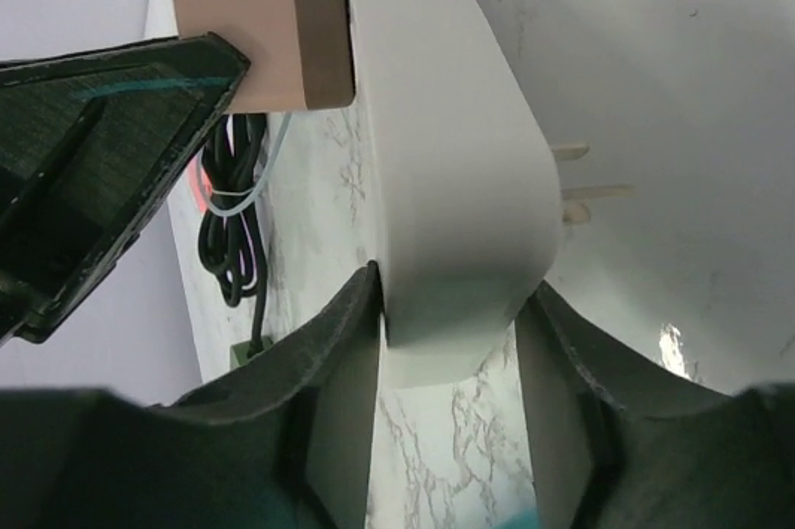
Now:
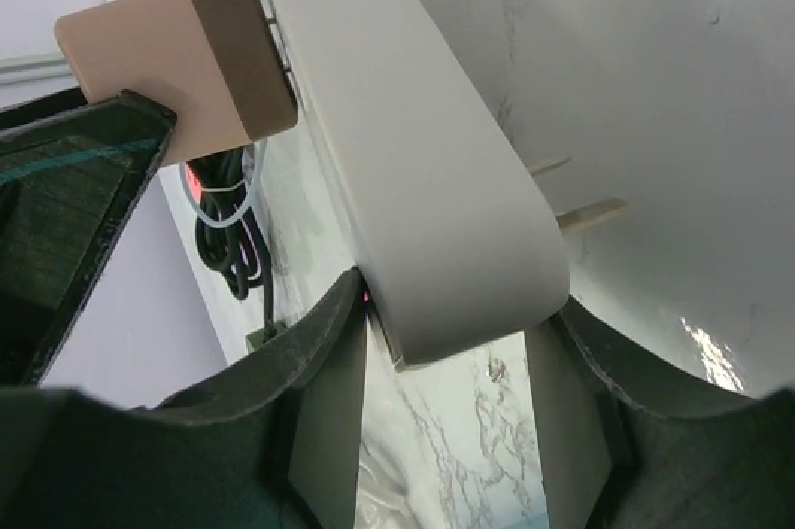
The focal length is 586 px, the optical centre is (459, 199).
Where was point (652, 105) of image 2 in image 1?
[637, 90]
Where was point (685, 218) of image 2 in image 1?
[660, 193]
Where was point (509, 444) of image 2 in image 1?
[480, 443]
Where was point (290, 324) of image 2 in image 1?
[277, 338]
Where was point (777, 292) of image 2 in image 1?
[736, 257]
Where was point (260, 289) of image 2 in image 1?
[252, 300]
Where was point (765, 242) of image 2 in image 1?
[728, 209]
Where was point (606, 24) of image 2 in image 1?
[603, 21]
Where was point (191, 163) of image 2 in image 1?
[206, 165]
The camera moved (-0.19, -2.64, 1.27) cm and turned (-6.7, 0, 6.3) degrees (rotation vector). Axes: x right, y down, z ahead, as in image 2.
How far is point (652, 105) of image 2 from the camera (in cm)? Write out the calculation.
Same point in image 1: (637, 90)
Lens distortion: small
With the camera's turn undone = (637, 90) rotated by (6.7, 0, -6.3) degrees = (625, -2)
Disparity in y = -2 - 105 = -107 px
Pixels from centre = -2 - 199 = -201 px
Depth = (focal length · move down - pixels from centre · move ahead) / disparity = (586 · (-2.64) - (-201) · 1.27) / (-107) = (-1547.04 - (-255.27)) / (-107) = -1291.77 / (-107) = 12.1 cm
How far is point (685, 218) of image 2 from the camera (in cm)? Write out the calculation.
Same point in image 1: (660, 193)
Lens distortion: small
With the camera's turn undone = (660, 193) rotated by (6.7, 0, -6.3) degrees = (656, 102)
Disparity in y = 102 - 218 = -116 px
Pixels from centre = 102 - 199 = -97 px
Depth = (focal length · move down - pixels from centre · move ahead) / disparity = (586 · (-2.64) - (-97) · 1.27) / (-116) = (-1547.04 - (-123.19)) / (-116) = -1423.85 / (-116) = 12.3 cm
